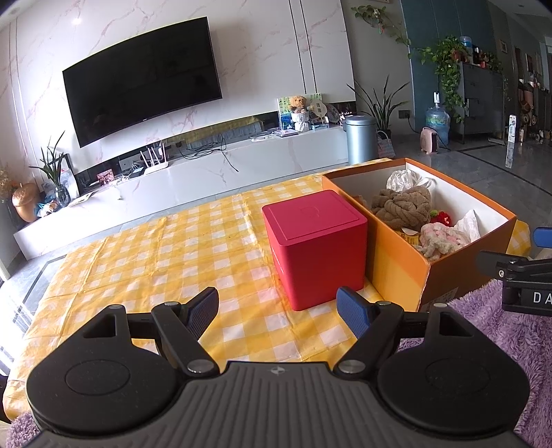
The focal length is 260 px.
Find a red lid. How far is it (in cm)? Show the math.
Location: (302, 218)
Endpoints: (270, 227), (349, 204)
Apparent span = √((349 - 270)² + (227 - 204)²) = 82 px
Actual span ≈ 11.7 cm
Distance = focal length × actual span / apparent span = 260 × 11.7 / 82 = 37.1 cm
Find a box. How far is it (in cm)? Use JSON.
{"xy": [317, 234], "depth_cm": 30.6}
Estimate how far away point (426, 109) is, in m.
2.275
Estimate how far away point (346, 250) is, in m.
0.324
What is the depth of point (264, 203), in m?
0.669
